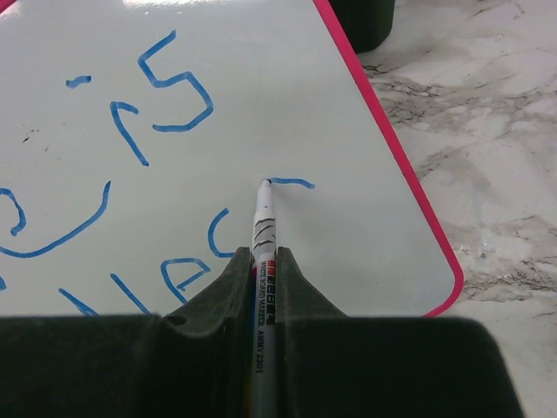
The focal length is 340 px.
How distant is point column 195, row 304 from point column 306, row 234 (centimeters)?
11.6 centimetres
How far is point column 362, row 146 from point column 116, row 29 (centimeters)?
12.7 centimetres
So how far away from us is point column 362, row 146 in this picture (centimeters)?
17.8 centimetres
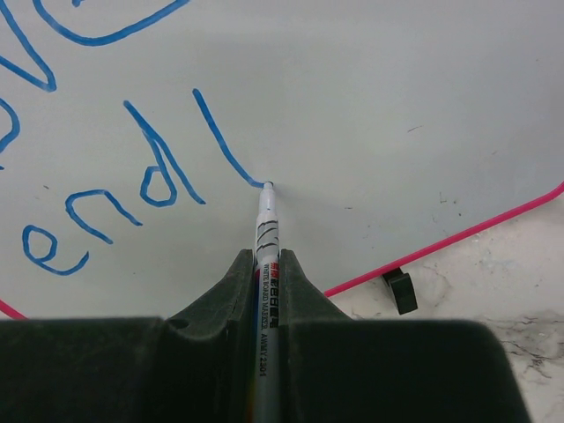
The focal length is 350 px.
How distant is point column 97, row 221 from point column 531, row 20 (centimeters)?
23.5 centimetres
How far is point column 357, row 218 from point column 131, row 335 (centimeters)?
17.9 centimetres
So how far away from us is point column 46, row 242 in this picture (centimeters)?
19.0 centimetres
